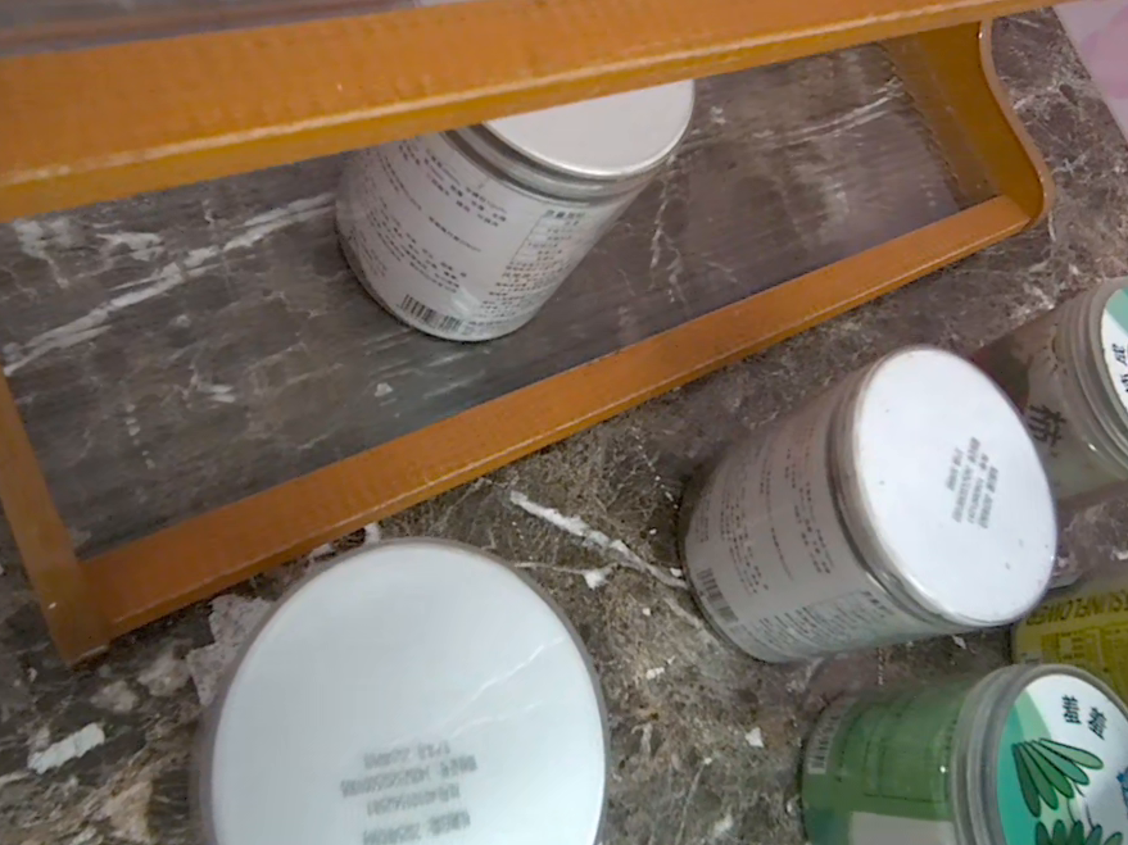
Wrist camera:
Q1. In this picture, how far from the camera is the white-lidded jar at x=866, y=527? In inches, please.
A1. 10.0 inches

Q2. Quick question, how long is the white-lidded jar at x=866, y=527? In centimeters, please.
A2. 12.5 centimeters

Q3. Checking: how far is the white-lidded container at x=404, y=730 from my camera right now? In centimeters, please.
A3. 17.7 centimeters

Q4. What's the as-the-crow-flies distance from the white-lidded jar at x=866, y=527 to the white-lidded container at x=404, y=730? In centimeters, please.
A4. 14.7 centimeters

